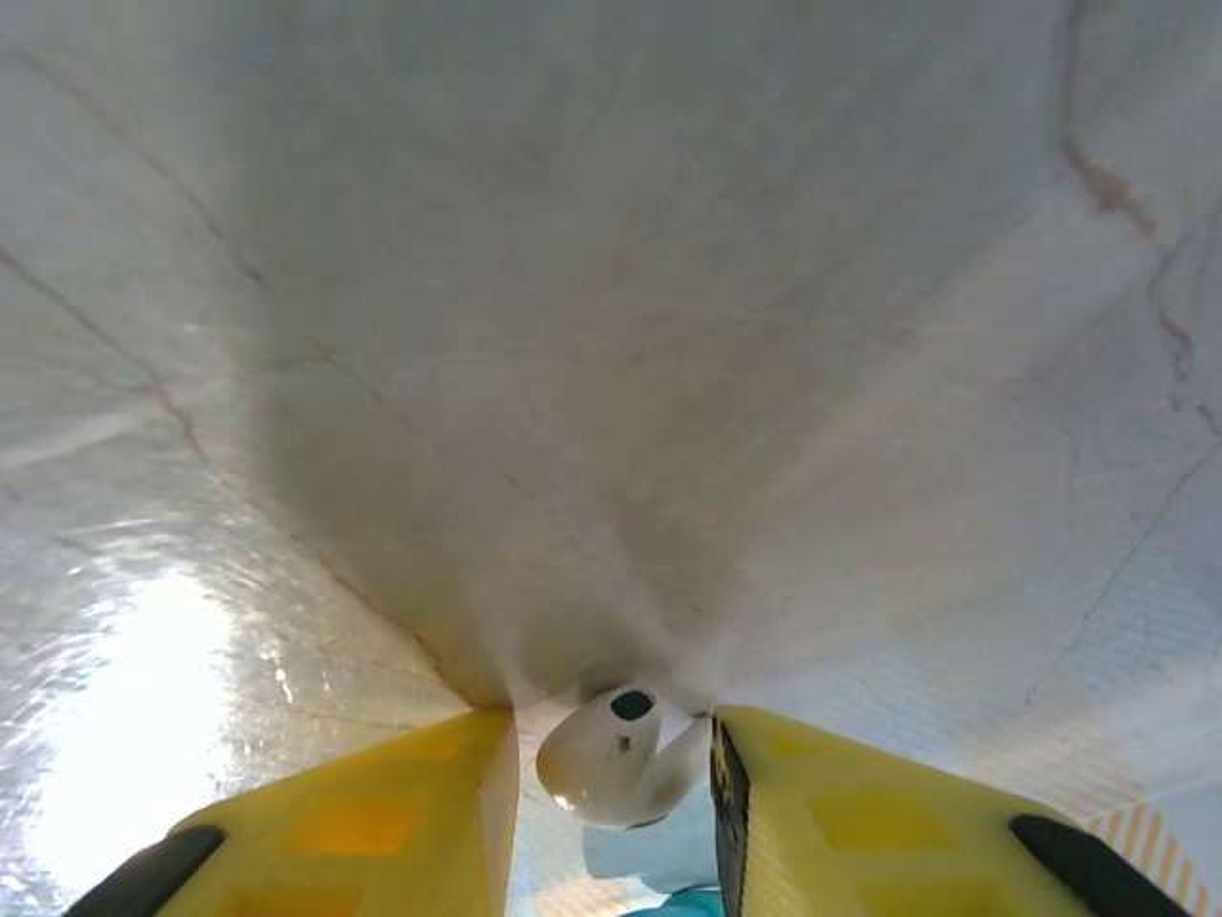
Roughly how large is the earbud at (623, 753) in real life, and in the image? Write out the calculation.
Actual span ~ 1.7 cm
Opposite edges: (588, 822), (656, 693)
Apparent span = sqrt((656 - 588)**2 + (822 - 693)**2) = 146 px
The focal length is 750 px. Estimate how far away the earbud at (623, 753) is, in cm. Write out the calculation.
Distance from the camera = focal length * actual span / apparent span = 750 * 1.7 / 146 = 8.7 cm
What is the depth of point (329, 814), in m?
0.069
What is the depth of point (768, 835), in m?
0.063
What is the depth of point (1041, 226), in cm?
4.5
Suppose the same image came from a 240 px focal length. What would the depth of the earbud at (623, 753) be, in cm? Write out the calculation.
Distance from the camera = focal length * actual span / apparent span = 240 * 1.7 / 146 = 2.8 cm
